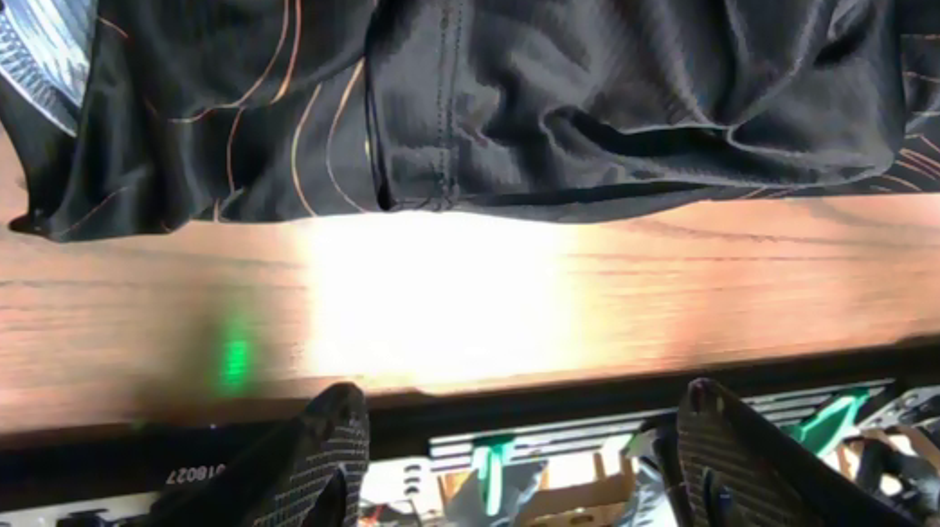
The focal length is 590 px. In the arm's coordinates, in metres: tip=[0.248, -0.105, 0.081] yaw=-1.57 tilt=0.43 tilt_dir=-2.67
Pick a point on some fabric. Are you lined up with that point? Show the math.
Fabric: at (539, 49)
Where the gripper would land: (457, 97)
Offset right in the picture ≈ 0.021 m
Offset up in the picture ≈ 0.013 m
Picture right, in the arm's axes = (cos(yaw), sin(yaw)) = (cos(-1.57), sin(-1.57)) = (0.001, -1.000)
Picture up, in the arm's axes = (-sin(yaw), cos(yaw)) = (1.000, 0.001)
Move = offset right · picture right + offset up · picture up = 0.021 · (0.001, -1.000) + 0.013 · (1.000, 0.001) = (0.013, -0.021) m
Goal = tip + move = (0.248, -0.105) + (0.013, -0.021) = (0.261, -0.126) m
Distance to move = √(0.013² + (-0.021)²) = 0.025 m
Lined up (within 0.02 m)? 0.025 ≥ 0.02, so no
